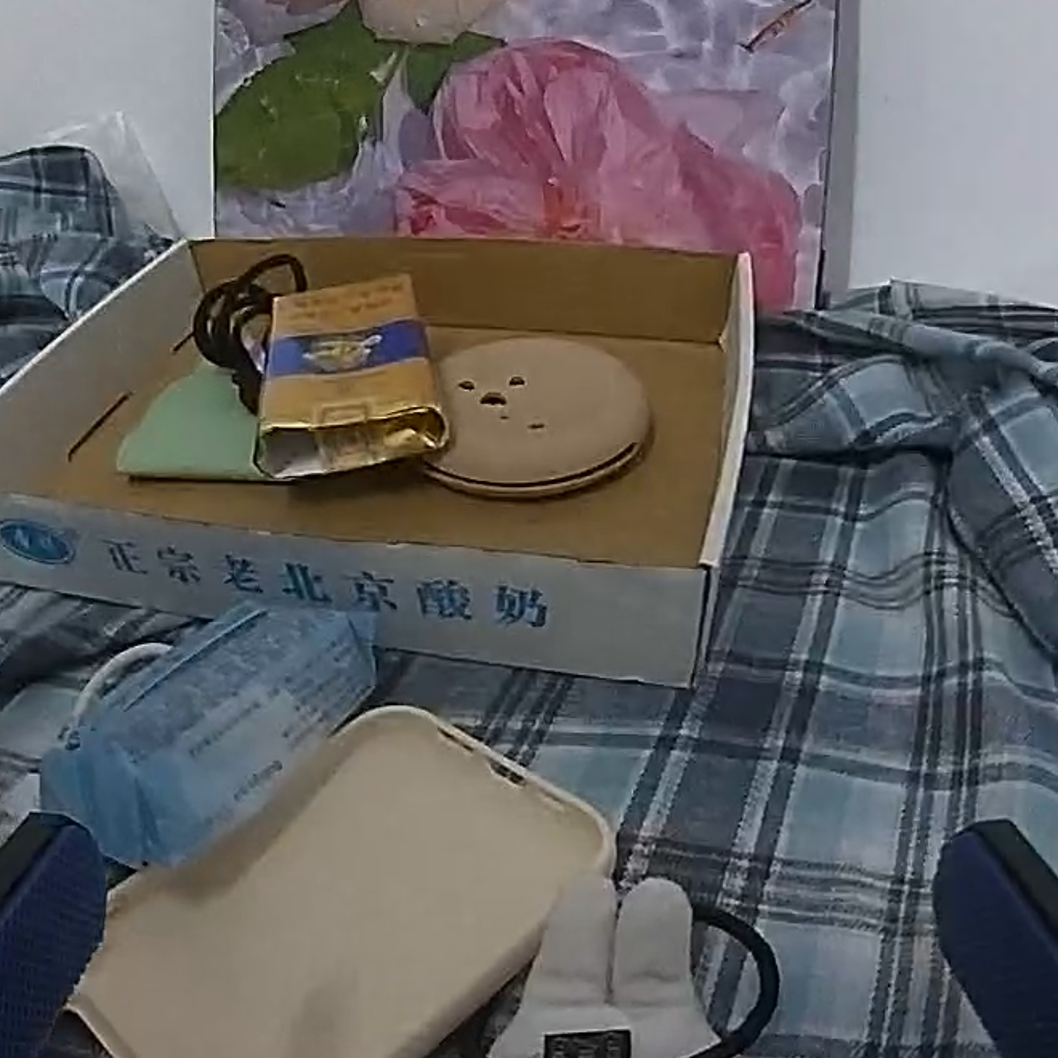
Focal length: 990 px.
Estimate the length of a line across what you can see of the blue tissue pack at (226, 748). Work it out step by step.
Real span: about 3.7 cm
Opposite edges: (162, 657), (263, 800)
Span in the image = sqrt((263 - 162)^2 + (800 - 657)^2) = 175 px
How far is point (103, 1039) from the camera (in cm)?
16.1
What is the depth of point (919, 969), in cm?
16.6
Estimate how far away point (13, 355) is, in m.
0.403
